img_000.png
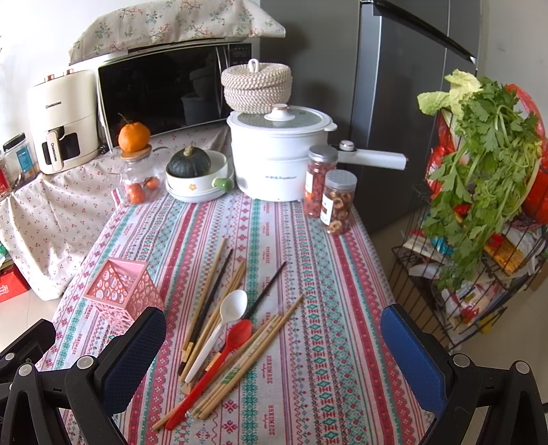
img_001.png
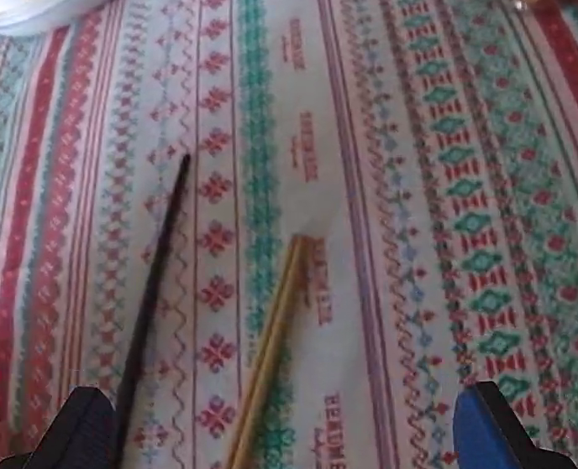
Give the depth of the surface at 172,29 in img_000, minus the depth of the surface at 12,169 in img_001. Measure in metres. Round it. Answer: 0.09 m
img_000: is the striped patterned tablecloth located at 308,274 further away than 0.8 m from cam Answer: No
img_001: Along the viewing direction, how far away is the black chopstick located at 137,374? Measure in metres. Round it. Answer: Roughly 0.27 m
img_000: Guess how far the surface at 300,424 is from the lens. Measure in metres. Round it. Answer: Roughly 0.23 m
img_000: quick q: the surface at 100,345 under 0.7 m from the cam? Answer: Yes
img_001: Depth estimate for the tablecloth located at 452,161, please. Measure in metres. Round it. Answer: Roughly 0.27 m
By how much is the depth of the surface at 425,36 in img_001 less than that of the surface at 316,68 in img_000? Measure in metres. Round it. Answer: 0.37 m
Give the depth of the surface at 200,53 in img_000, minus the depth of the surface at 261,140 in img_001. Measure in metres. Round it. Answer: 0.25 m
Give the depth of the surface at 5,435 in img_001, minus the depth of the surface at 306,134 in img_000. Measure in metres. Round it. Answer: -0.20 m
